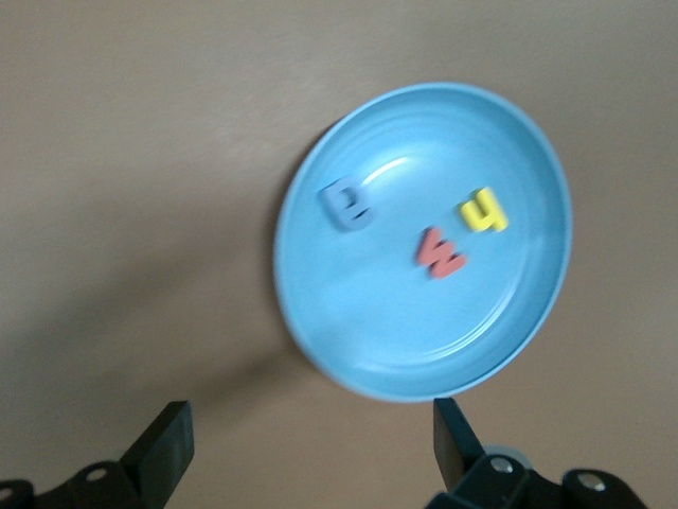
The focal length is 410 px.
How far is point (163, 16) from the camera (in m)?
0.21
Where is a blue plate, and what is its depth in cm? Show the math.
Position in the image: (398, 333)
Opposite edges: (422, 84), (422, 400)
Apparent size = 400 − 84 = 316 px
Actual size ≈ 19.6 cm
Distance = focal length × actual size ÷ apparent size = 410 × 19.6 ÷ 316 = 25.4 cm
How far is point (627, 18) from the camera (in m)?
0.28
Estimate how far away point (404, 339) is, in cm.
27.5
